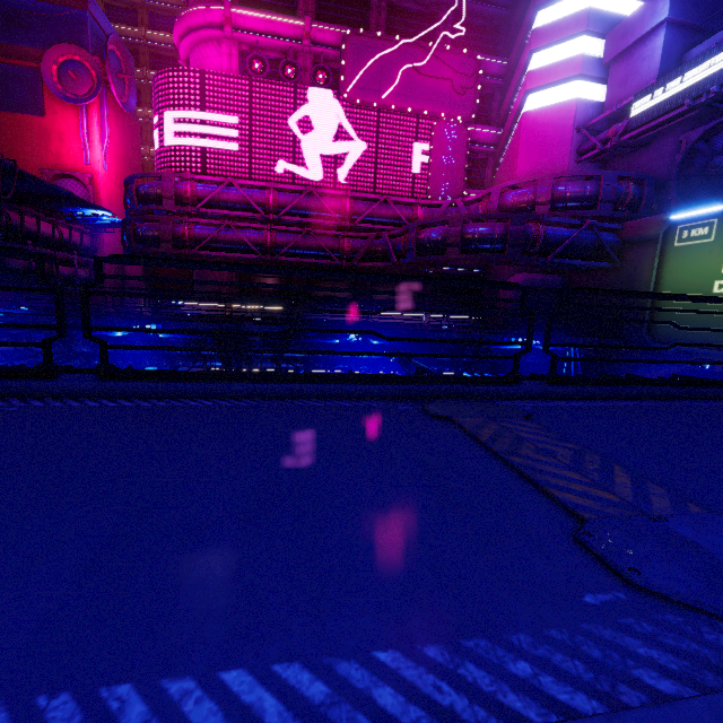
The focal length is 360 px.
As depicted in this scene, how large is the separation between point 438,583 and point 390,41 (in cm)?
3223

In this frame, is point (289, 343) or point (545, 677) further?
point (289, 343)

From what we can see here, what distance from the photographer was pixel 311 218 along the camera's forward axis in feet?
84.5

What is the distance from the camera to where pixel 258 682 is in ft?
3.33

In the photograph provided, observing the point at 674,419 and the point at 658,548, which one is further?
the point at 674,419

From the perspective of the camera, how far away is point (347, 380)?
4238mm

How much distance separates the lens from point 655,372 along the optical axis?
1845cm

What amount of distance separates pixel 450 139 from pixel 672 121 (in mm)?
12741

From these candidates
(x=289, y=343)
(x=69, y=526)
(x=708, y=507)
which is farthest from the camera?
(x=289, y=343)

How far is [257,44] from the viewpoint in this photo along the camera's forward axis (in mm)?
24094

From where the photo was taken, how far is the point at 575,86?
2339 cm

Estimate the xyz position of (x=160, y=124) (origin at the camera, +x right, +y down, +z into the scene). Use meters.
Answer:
(-13.13, -15.50, 23.67)

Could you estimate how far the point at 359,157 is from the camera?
997 inches

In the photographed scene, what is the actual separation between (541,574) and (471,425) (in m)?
1.83

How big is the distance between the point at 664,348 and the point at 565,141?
25.0 meters

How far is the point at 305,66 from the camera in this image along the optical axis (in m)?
25.2

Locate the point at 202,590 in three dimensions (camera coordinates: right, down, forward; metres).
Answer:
(-0.58, 0.84, 1.32)

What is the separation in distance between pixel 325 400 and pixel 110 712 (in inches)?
121

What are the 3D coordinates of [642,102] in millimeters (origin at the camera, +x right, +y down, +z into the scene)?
(14585, -13470, 18781)

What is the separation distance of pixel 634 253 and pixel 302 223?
1969 centimetres

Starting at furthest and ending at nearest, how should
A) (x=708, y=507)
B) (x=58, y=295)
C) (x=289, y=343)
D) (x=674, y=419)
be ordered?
(x=289, y=343)
(x=674, y=419)
(x=58, y=295)
(x=708, y=507)

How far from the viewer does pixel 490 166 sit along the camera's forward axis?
28.7 m

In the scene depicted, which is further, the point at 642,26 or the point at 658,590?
the point at 642,26
